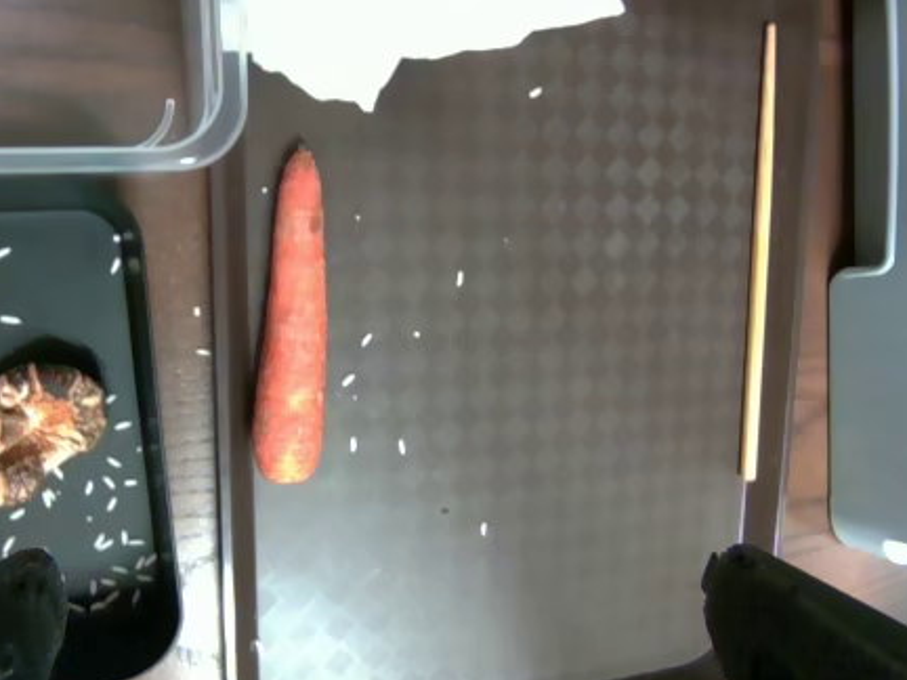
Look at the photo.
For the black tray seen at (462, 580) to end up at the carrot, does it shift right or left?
Left
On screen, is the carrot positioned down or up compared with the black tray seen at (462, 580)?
Up
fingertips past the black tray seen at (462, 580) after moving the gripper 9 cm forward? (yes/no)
No
